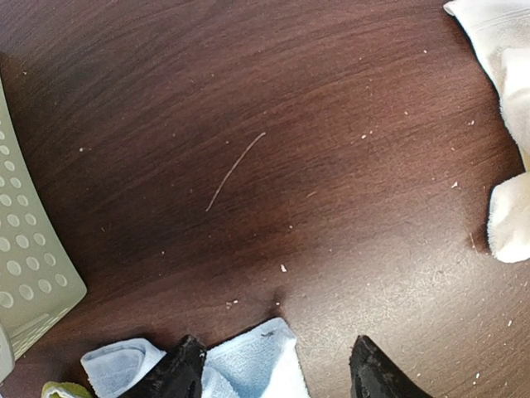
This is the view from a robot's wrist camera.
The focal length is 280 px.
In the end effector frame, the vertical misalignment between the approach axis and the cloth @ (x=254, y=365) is 6.0 centimeters down.
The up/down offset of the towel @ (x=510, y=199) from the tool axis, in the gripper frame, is 3.0 centimeters up.
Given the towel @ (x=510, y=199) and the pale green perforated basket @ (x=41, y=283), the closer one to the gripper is the pale green perforated basket.
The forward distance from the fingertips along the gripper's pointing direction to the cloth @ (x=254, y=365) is 3.3 centimeters.
